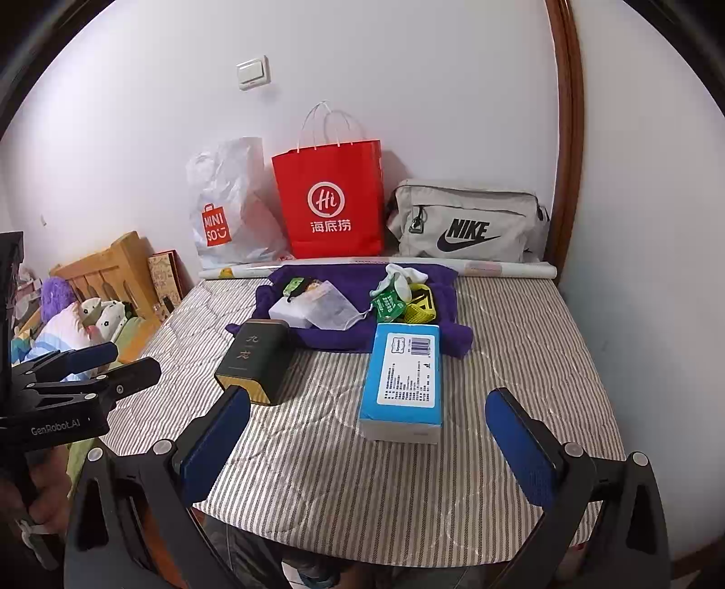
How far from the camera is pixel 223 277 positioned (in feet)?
2.12

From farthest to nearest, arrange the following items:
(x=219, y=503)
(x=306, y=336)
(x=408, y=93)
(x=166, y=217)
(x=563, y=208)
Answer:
(x=166, y=217) → (x=563, y=208) → (x=408, y=93) → (x=306, y=336) → (x=219, y=503)

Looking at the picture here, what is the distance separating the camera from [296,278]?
57.0cm

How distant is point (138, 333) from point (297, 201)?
0.83 metres

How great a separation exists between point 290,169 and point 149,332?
2.641 ft

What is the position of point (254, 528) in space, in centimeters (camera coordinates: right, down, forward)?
(-13.1, 25.2, 22.6)

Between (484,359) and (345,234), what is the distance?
0.41 meters

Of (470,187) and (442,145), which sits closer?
(470,187)

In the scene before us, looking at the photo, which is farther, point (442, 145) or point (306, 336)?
point (442, 145)

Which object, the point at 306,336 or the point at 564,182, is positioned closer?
the point at 306,336

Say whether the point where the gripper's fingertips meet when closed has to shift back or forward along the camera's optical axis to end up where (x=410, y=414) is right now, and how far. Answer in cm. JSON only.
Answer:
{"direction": "forward", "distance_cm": 15.0}

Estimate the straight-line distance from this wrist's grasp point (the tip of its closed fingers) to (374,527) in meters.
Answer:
0.22

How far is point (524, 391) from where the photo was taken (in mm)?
347

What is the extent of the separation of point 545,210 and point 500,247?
26.1 cm

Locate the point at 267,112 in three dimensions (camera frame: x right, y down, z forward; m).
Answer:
(-0.263, -0.510, 0.561)

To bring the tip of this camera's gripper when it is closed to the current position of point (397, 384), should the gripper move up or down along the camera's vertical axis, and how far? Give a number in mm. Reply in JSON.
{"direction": "down", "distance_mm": 51}

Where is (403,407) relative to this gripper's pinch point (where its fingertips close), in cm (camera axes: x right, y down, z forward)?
(3.7, 7.1, 15.7)

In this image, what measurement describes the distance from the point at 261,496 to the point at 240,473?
4.4 cm

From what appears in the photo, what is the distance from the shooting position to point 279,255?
0.68 metres

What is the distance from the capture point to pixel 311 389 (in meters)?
0.39

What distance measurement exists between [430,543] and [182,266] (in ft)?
3.65

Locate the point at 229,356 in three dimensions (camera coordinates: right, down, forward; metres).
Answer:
(-0.199, 0.069, 0.361)

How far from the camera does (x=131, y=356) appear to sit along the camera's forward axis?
2.332 ft

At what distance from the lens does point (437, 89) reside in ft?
1.62

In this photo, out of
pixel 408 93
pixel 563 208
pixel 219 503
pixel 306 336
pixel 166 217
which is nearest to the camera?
pixel 219 503

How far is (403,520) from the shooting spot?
235 mm

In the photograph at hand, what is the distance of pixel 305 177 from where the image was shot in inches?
21.79
